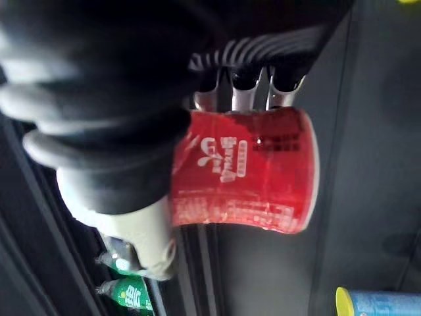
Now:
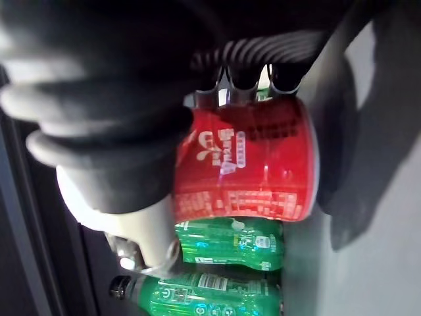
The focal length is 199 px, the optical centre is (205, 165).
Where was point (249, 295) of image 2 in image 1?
hidden
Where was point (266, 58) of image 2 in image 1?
on the gripper
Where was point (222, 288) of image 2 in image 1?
hidden
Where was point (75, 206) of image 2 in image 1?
on the gripper
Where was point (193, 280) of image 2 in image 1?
hidden
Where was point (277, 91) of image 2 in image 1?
on the gripper
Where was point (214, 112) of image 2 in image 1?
on the gripper
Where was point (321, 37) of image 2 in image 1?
on the gripper
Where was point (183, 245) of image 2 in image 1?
hidden
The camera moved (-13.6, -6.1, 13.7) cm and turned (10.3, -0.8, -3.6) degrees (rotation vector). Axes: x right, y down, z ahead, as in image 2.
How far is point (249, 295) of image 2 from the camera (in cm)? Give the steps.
In image 1: hidden, so can't triangulate
Depth by eye ≈ 21.5 cm
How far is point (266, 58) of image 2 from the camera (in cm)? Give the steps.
In image 1: it moves with the camera, so can't triangulate
Depth by eye ≈ 7.1 cm
